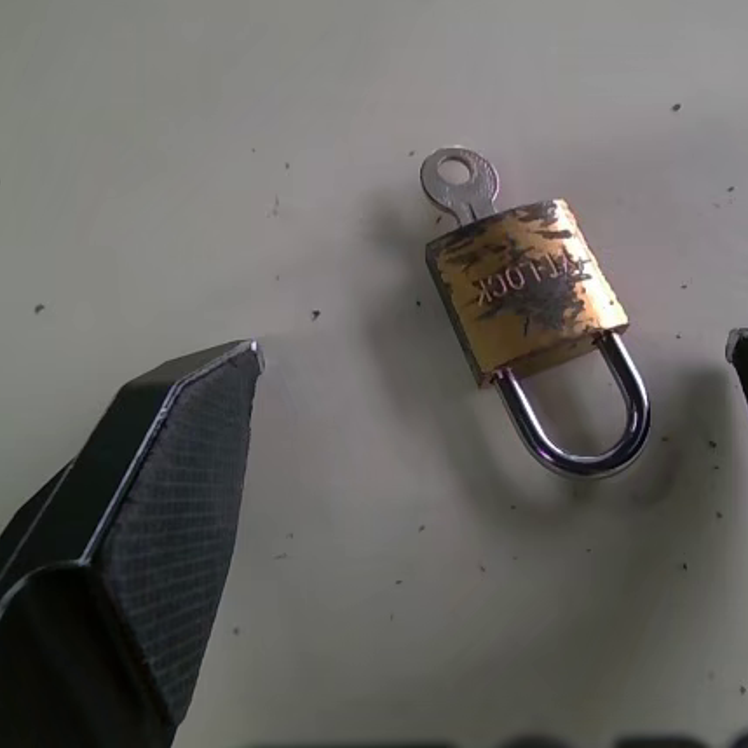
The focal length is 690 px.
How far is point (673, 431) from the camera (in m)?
0.104
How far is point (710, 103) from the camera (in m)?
0.129
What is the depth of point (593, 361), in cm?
10.7
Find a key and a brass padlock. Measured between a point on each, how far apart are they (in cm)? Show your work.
Key: pixel (471, 199), depth ≈ 11.2 cm
Brass padlock: pixel (525, 293), depth ≈ 9.8 cm
Offset across the image ≈ 1.8 cm
Depth offset = 11.2 − 9.8 = 1.4 cm
Total distance = √(offset across the image² + depth offset²) = √(1.8² + 1.4²) = 2.3 cm
